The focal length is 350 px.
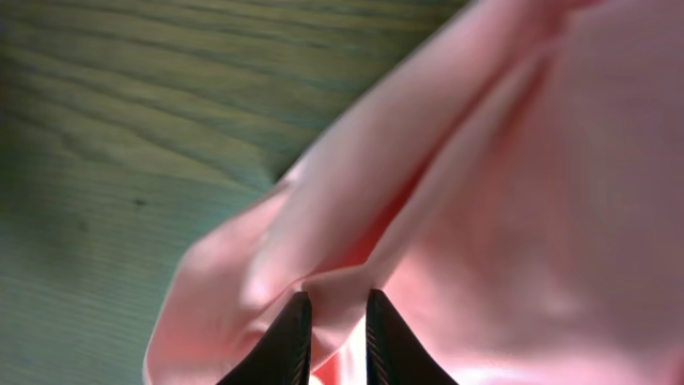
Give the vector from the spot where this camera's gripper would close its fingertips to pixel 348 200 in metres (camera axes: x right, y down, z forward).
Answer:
(0.005, -0.031, 0.062)

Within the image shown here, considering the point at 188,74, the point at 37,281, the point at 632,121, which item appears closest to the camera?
the point at 632,121

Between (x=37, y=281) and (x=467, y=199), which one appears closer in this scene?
(x=467, y=199)

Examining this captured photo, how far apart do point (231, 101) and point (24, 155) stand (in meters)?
0.131

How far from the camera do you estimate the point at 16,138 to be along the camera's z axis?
19.3cm

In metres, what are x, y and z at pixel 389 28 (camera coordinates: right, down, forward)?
(0.022, -0.070, 0.149)

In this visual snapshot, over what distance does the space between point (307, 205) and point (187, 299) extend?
0.083 metres

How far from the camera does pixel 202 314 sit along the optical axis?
0.179m

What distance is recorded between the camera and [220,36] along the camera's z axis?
163 mm

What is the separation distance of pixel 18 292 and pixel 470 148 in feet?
0.889

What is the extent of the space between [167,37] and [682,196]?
234 millimetres

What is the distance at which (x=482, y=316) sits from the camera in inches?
6.15

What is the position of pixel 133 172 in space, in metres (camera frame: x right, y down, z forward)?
(-0.109, -0.010, 0.183)

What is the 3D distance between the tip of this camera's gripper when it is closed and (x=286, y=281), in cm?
7.6

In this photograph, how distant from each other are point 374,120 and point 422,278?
0.074 m

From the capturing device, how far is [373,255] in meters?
0.159

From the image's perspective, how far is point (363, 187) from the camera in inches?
6.08

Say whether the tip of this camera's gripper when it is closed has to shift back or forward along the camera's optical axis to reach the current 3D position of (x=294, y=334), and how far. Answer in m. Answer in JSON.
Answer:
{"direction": "back", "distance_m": 0.026}

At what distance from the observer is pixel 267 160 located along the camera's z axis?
6.60 inches

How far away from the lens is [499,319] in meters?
0.155

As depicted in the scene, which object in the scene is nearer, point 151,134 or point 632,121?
point 632,121

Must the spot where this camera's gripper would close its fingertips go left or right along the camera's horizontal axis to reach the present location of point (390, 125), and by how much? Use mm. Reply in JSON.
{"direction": "right", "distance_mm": 22}

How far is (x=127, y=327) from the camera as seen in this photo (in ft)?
0.650

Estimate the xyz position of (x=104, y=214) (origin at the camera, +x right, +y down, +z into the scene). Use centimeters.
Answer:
(-13.0, 1.3, 19.0)

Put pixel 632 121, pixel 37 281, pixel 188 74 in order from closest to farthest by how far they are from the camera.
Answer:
pixel 632 121 < pixel 188 74 < pixel 37 281

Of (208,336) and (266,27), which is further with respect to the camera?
(208,336)

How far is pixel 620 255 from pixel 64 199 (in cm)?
27.7
